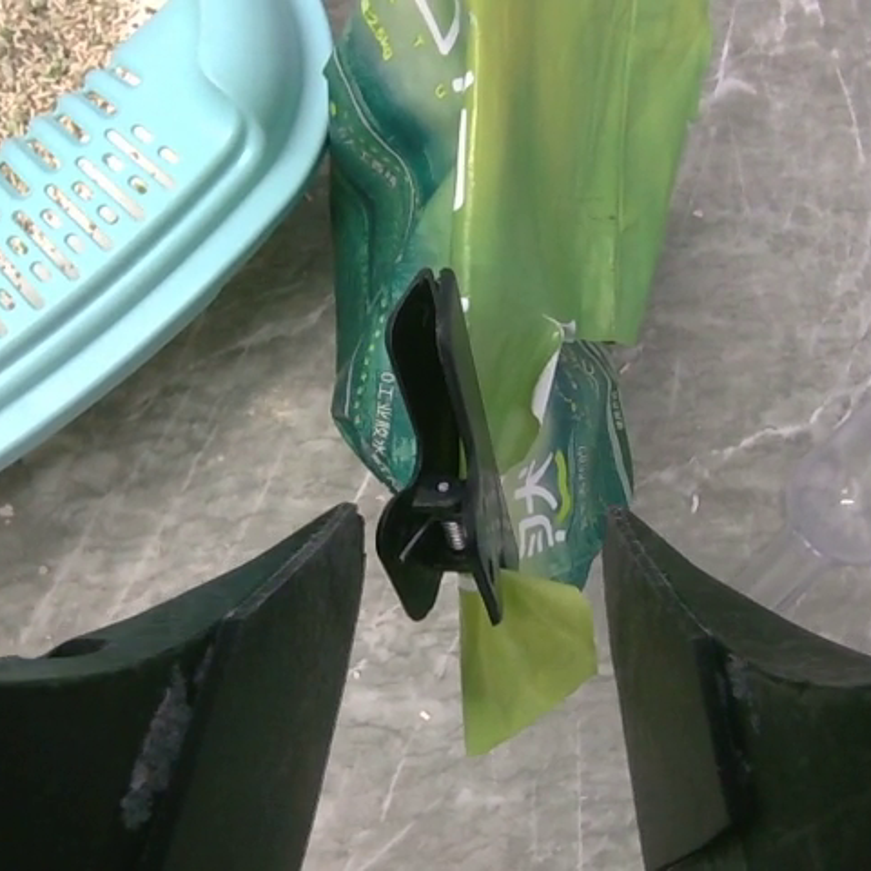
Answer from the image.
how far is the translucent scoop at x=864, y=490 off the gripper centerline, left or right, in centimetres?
19.6 centimetres to the right

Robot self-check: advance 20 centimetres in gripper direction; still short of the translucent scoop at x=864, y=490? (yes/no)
no

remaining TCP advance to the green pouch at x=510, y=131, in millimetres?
around 78 millimetres

